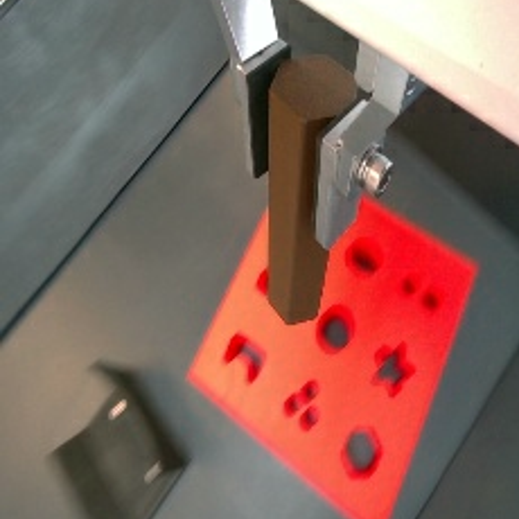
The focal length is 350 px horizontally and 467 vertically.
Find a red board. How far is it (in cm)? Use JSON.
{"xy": [344, 396], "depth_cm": 36.2}
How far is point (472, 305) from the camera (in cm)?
41.1
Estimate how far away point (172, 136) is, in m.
0.530
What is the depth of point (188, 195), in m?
0.502
